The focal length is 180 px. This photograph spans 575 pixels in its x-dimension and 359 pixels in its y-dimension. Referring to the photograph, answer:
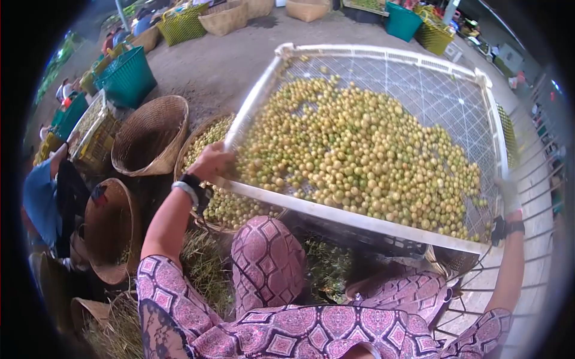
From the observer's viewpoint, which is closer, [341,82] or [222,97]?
[341,82]

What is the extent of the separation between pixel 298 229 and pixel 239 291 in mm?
471

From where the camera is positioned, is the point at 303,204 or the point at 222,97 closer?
the point at 303,204

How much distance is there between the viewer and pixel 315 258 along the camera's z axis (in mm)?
726

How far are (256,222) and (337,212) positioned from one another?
16.0 centimetres

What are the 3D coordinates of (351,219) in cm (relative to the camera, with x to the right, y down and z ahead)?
(10.1, 5.9, 34.7)

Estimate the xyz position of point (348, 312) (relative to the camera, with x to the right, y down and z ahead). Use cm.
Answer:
(6.9, 17.3, 21.0)

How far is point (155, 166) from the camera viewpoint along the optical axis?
63.6cm

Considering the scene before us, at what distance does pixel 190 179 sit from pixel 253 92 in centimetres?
35.2

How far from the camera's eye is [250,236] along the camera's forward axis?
0.329 metres

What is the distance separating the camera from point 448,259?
2.366 feet

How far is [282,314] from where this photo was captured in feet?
0.652

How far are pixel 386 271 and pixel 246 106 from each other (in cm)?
77.0

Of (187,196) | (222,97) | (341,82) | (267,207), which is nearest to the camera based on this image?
(187,196)

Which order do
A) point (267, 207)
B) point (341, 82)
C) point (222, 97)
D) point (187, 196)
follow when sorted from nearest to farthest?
point (187, 196) → point (341, 82) → point (267, 207) → point (222, 97)

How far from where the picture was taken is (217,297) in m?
0.574

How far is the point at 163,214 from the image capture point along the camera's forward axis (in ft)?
0.856

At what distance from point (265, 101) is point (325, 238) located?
57.9 centimetres

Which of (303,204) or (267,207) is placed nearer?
(303,204)

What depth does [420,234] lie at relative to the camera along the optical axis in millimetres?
305

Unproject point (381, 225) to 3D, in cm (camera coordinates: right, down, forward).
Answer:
(15.8, 7.1, 32.5)

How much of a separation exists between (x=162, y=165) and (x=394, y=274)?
1.069m

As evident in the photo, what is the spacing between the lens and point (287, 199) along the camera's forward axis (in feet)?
1.237
